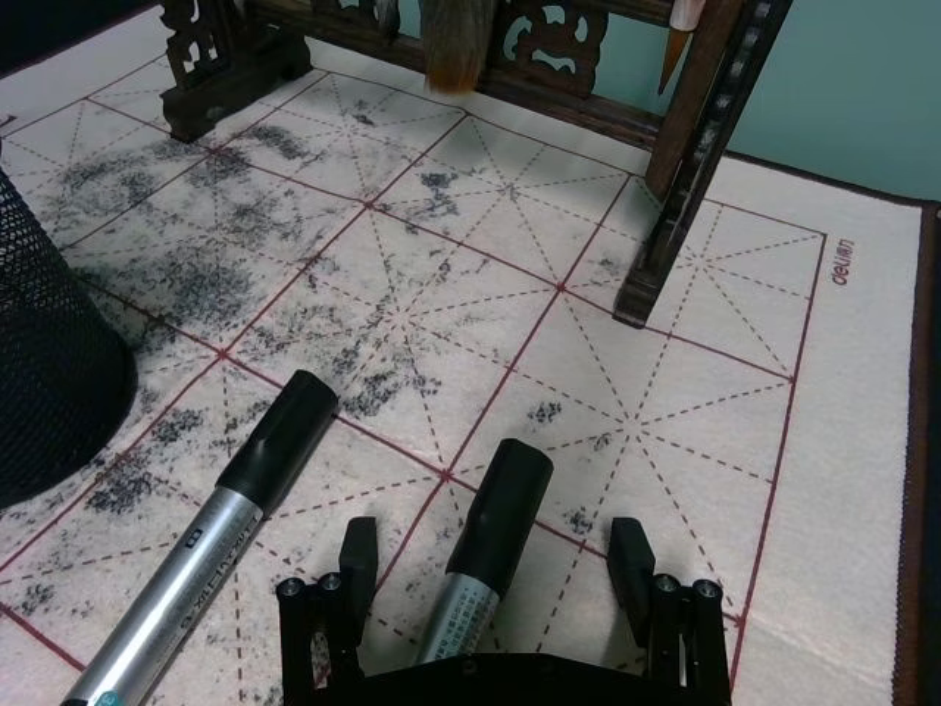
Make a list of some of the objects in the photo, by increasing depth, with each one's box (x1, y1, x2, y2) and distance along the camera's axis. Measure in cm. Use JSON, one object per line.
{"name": "silver black marker", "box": [416, 438, 553, 663], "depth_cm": 16.1}
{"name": "black mesh pen holder", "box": [0, 169, 137, 509], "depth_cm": 17.8}
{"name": "silver black marker", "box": [62, 371, 338, 706], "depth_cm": 17.8}
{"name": "dark wooden brush rack", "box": [162, 0, 790, 327], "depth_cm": 23.7}

